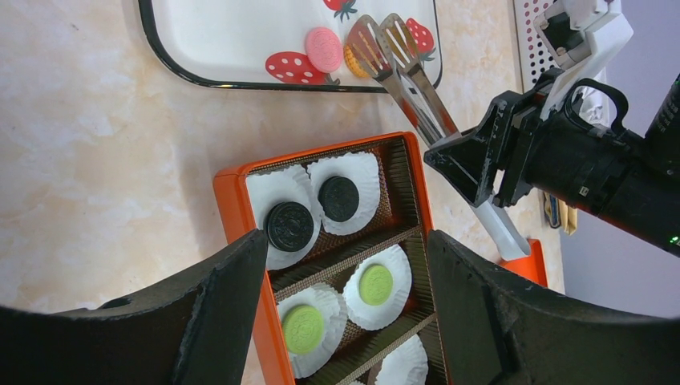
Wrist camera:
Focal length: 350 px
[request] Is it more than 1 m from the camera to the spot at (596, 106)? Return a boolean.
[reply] false
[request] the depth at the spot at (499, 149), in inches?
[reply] 10.2 in
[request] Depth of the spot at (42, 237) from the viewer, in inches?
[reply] 8.8 in
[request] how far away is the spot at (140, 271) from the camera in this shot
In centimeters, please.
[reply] 25.7 cm
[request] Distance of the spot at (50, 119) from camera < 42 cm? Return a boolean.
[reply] true
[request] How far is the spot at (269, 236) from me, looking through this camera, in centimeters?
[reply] 30.6 cm
